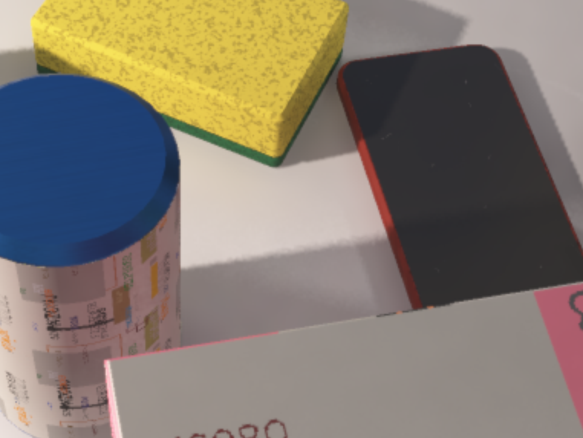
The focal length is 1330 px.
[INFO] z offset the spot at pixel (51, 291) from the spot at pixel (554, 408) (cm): 11.7
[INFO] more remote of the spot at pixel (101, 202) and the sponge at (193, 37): sponge at (193, 37)
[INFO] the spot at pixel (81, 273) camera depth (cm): 36.4
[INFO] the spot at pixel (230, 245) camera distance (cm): 50.7
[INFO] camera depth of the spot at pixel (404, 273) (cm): 49.7
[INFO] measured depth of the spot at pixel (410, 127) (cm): 53.4
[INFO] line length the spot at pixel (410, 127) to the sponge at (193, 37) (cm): 9.3
